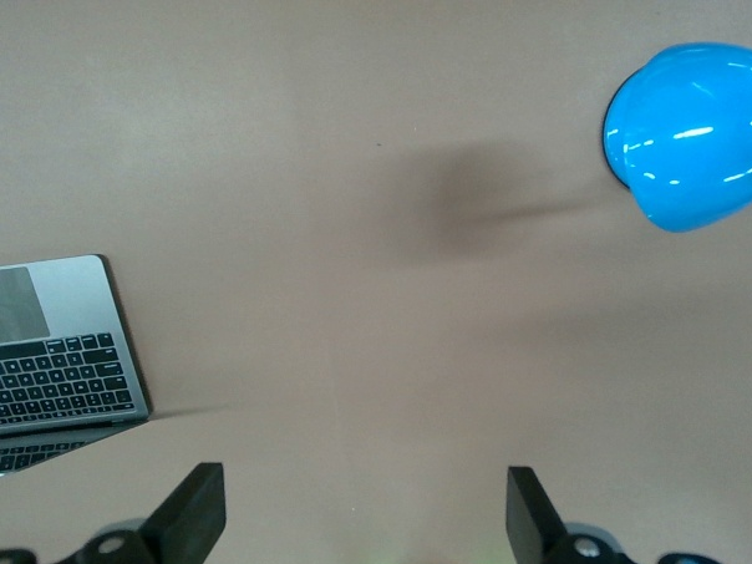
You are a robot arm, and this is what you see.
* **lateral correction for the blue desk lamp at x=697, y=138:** Right
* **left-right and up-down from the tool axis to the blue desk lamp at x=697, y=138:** Right 18.9cm / up 14.2cm
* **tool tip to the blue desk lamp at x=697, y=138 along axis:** 13.7cm
